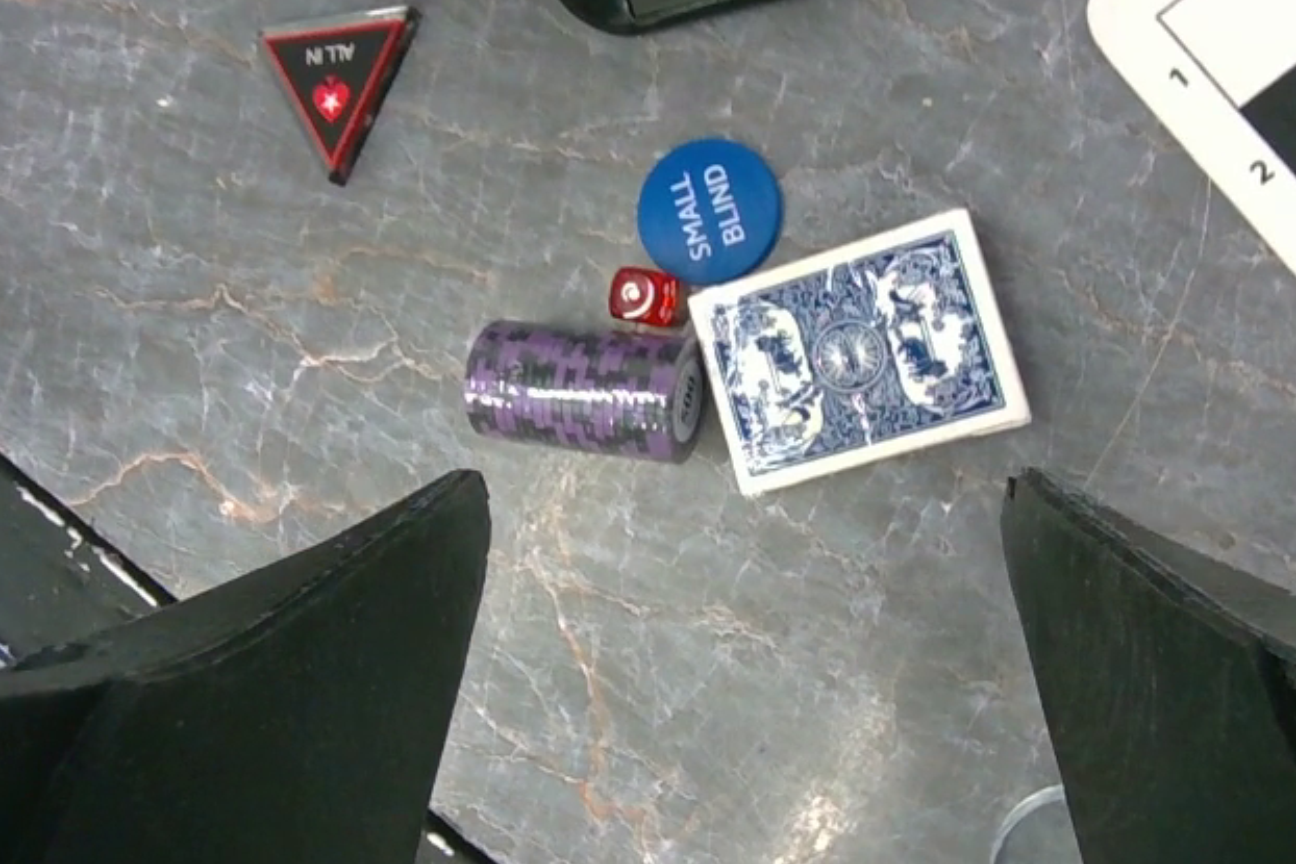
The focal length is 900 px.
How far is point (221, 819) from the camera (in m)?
0.07
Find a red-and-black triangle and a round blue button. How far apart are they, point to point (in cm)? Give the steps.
Red-and-black triangle: at (338, 53), depth ≈ 32.7 cm
Round blue button: at (711, 198), depth ≈ 29.8 cm
Gap across the image ≈ 15.0 cm
Depth gap = 32.7 − 29.8 = 2.9 cm
Distance = √(gap across the image² + depth gap²) = √(15.0² + 2.9²) = 15.3 cm
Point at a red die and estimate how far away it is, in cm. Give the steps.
Position in the image: (644, 288)
Opposite edges: (612, 291), (682, 302)
Span in the image = √((682 − 612)² + (302 − 291)²) = 71 px
True span ≈ 2.3 cm
Distance from the camera = focal length × true span / span in the image = 900 × 2.3 / 71 = 29.2 cm
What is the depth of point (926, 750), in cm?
28.4
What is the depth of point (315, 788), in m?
0.09
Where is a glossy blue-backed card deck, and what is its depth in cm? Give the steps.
Position in the image: (853, 340)
Opposite edges: (715, 395), (998, 315)
Span in the image = √((998 − 715)² + (395 − 315)²) = 294 px
True span ≈ 8.8 cm
Distance from the camera = focal length × true span / span in the image = 900 × 8.8 / 294 = 26.9 cm
